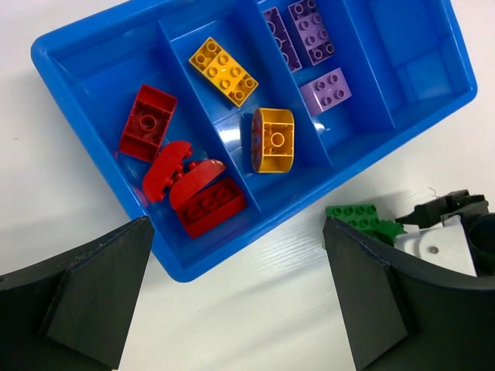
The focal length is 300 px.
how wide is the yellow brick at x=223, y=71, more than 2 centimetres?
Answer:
Yes.
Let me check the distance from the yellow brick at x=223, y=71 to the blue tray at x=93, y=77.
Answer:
11.8 centimetres.
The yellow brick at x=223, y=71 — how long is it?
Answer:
6.4 centimetres.
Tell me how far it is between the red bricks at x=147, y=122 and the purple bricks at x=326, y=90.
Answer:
17.4 centimetres.
